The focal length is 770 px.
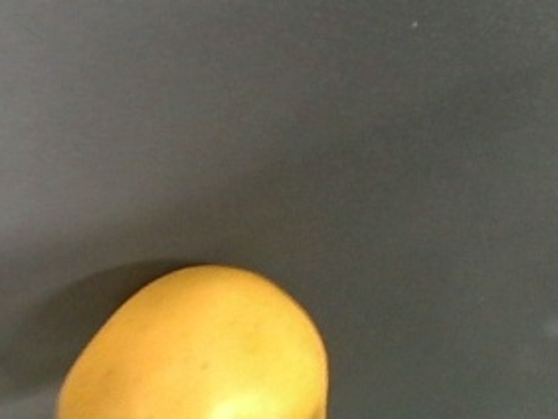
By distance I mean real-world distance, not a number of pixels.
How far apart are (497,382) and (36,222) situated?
128 mm

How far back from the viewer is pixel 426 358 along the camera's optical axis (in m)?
0.198

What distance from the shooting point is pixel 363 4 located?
142 mm

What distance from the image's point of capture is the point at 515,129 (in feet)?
0.542

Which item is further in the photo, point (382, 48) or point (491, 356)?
point (491, 356)

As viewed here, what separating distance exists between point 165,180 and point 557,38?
0.082m

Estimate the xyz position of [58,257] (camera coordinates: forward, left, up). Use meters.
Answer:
(0.157, 0.046, -0.010)

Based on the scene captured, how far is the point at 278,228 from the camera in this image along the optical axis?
165 millimetres

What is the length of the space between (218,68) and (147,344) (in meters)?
0.054

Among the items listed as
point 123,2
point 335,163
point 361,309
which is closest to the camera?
point 123,2

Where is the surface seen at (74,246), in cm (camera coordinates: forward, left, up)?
(15.6, 4.3, -0.8)

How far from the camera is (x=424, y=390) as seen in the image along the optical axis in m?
0.204

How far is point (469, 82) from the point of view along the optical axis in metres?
0.156

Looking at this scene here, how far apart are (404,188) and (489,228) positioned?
25 mm

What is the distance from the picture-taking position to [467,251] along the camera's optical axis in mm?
181

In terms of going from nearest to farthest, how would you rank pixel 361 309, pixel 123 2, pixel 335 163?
pixel 123 2 < pixel 335 163 < pixel 361 309

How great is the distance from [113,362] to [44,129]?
46 millimetres

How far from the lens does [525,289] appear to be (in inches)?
7.55

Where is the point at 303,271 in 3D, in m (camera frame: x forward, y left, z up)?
(0.174, -0.005, -0.014)

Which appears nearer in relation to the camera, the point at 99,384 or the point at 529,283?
the point at 99,384

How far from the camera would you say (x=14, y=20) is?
0.421ft

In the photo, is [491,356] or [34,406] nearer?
[34,406]

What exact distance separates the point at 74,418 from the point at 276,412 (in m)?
0.040
